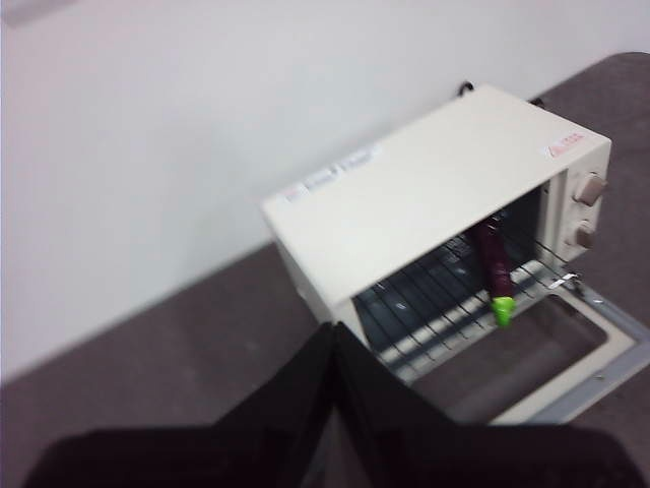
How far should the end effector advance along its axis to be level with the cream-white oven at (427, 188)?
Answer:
412mm
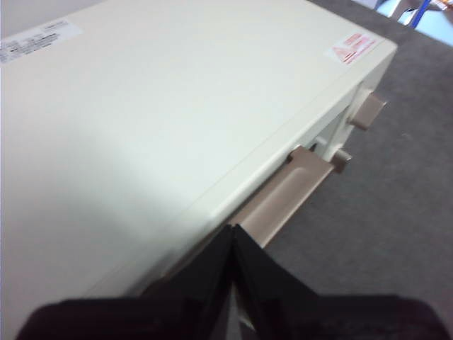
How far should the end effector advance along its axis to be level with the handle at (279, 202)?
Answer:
68mm
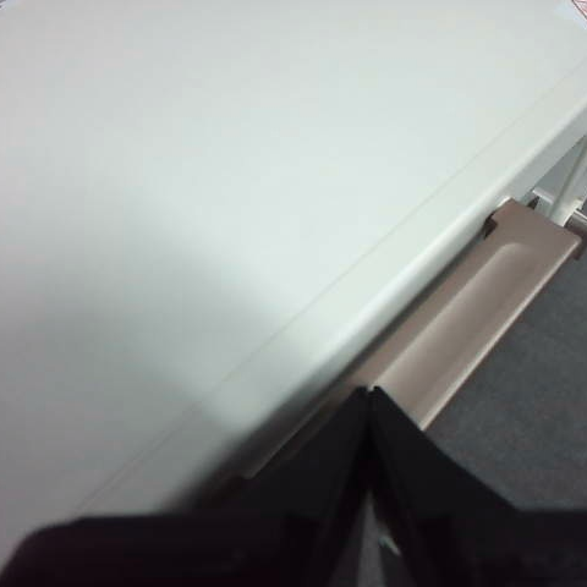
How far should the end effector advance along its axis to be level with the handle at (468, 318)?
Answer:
38mm
